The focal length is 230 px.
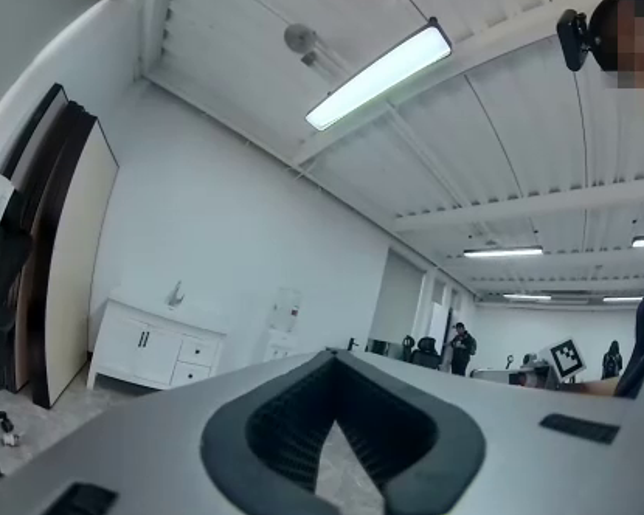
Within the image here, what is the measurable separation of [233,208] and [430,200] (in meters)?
2.501

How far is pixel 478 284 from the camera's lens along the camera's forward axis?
495.1 centimetres

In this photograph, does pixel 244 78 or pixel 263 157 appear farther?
pixel 263 157

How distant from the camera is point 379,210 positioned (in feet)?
11.648

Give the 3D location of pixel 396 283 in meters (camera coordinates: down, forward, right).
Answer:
(0.504, 4.346, 1.423)

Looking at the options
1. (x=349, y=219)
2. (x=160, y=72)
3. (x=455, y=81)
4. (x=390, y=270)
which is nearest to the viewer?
(x=455, y=81)

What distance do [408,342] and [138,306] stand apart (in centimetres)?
324.3

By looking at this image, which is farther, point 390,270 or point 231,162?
point 390,270

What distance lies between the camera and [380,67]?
1091mm

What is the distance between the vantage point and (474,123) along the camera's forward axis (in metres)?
1.563

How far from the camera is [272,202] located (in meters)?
2.754

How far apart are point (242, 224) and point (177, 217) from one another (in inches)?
27.48

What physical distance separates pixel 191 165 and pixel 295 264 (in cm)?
166.4

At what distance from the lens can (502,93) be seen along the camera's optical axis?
1213mm

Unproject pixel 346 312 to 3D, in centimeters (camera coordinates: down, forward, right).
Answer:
(81.4, 338.8, 36.0)

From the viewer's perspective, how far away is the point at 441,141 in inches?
74.98

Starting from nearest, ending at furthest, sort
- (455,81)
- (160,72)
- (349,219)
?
(455,81), (160,72), (349,219)

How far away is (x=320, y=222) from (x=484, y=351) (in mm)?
5209

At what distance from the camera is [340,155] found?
103.21 inches

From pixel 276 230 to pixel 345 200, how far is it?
3.504 ft

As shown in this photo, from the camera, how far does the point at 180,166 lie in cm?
214.1

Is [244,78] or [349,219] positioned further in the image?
[349,219]

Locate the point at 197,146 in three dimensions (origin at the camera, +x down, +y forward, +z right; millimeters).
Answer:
(-1193, 2234, -1372)
